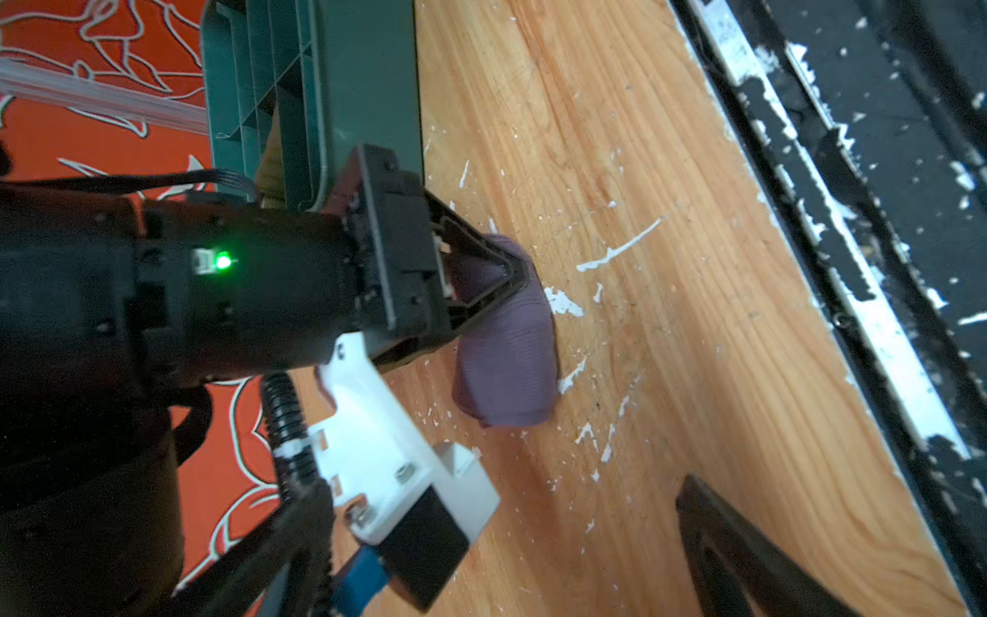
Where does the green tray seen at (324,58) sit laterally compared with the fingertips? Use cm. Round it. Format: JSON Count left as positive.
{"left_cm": 10}
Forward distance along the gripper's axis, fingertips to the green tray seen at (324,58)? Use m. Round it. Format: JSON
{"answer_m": 0.19}
